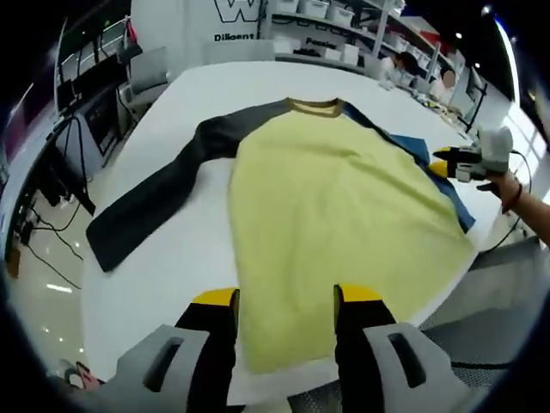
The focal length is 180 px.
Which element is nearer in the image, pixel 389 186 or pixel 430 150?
pixel 389 186

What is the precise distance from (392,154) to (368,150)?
0.058 metres

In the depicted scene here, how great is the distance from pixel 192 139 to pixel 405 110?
81.0 centimetres

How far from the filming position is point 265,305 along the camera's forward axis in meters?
0.135

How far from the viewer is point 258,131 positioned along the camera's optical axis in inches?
10.94

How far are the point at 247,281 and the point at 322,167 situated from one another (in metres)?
0.175

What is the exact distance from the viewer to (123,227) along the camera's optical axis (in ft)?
0.500

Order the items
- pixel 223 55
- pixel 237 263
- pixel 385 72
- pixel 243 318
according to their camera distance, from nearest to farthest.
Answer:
pixel 243 318, pixel 237 263, pixel 223 55, pixel 385 72

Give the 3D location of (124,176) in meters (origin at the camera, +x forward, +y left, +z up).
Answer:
(0.204, 0.241, 0.046)

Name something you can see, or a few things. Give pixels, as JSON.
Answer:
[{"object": "white wall panel", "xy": [233, 21]}]

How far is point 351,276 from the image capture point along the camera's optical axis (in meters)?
0.156

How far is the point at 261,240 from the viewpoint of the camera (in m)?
0.171

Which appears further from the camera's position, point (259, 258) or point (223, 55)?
point (223, 55)

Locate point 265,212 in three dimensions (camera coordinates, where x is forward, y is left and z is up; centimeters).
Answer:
(19.0, 1.4, -0.7)

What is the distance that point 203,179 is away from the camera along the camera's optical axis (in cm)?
21.2

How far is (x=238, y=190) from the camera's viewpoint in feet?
0.670

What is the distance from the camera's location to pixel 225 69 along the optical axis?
2.033 ft

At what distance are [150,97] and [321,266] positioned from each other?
1.976 meters
